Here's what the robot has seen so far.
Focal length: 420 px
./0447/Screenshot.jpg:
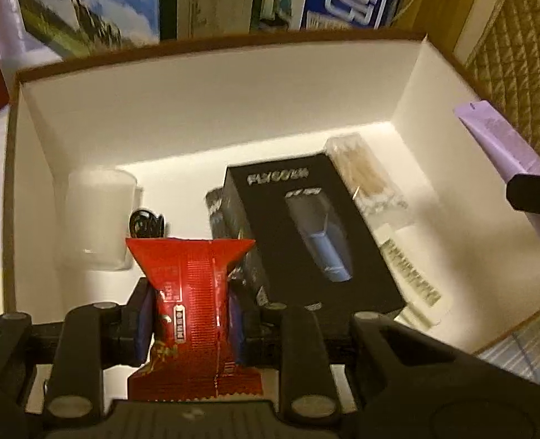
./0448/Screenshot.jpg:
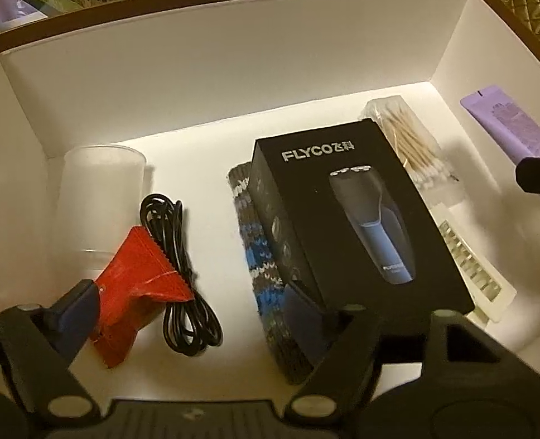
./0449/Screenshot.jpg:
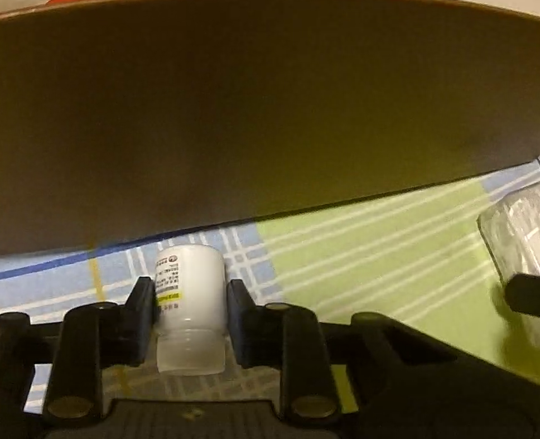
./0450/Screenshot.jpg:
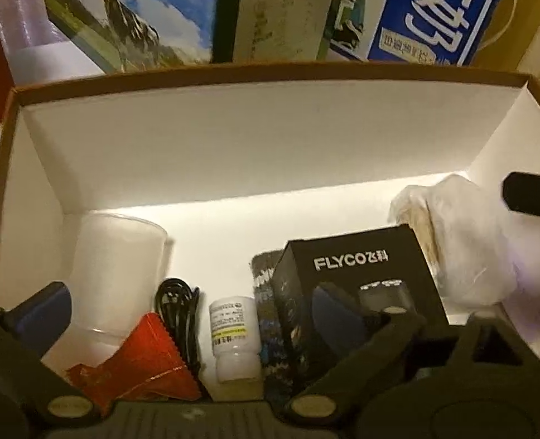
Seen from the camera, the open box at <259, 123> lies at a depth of 23.2cm.
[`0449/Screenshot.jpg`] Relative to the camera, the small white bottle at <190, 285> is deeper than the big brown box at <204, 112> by 3.3cm.
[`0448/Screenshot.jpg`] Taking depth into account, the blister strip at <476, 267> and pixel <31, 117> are 29.9cm apart.
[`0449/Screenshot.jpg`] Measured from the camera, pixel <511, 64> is 13.1cm away.
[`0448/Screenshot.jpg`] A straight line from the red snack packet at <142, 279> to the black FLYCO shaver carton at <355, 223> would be 11.0cm long.
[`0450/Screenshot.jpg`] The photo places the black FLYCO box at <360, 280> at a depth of 20.8cm.
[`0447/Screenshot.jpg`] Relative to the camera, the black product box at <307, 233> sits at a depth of 25.6cm.
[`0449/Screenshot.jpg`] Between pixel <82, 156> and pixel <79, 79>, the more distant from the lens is pixel <82, 156>.
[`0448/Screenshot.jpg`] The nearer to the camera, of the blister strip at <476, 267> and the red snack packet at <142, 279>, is the red snack packet.
